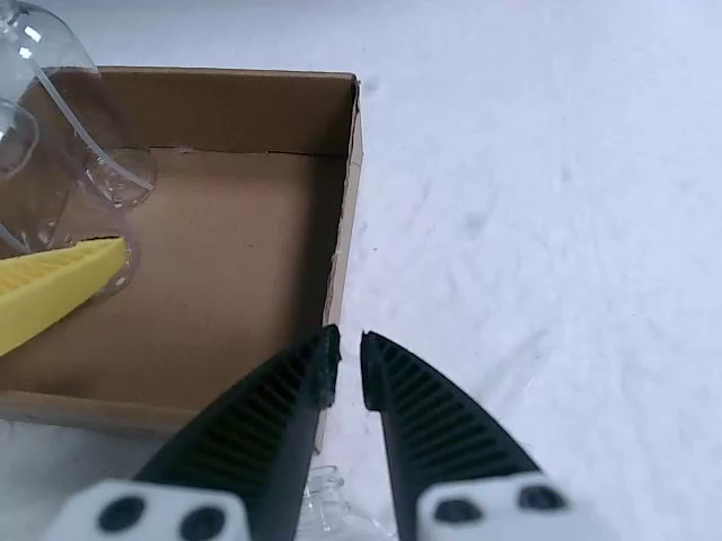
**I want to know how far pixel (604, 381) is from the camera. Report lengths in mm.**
216 mm

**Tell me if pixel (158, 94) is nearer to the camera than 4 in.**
No

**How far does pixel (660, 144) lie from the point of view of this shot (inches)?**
10.7 in

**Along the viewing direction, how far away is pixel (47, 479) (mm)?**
206 mm

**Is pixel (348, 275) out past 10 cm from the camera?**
Yes

